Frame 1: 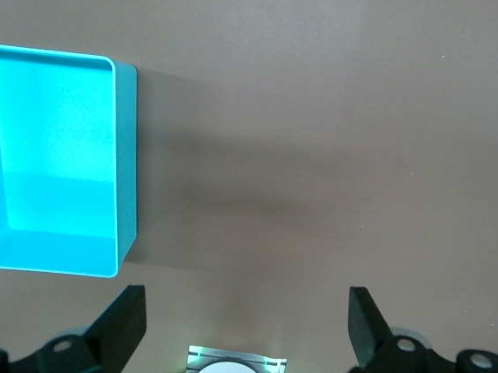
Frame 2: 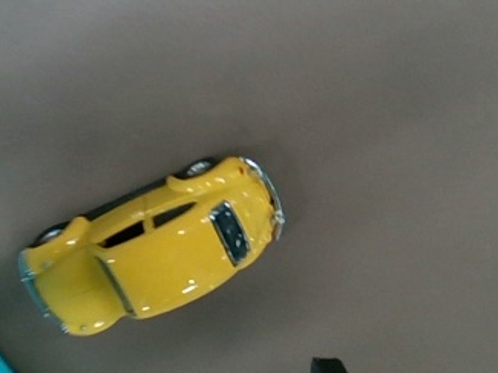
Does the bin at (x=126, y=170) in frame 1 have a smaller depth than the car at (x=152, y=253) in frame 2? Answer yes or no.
no
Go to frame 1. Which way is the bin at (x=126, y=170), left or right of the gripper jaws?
left
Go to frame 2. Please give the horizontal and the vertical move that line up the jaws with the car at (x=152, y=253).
0.002 metres right and 0.016 metres up
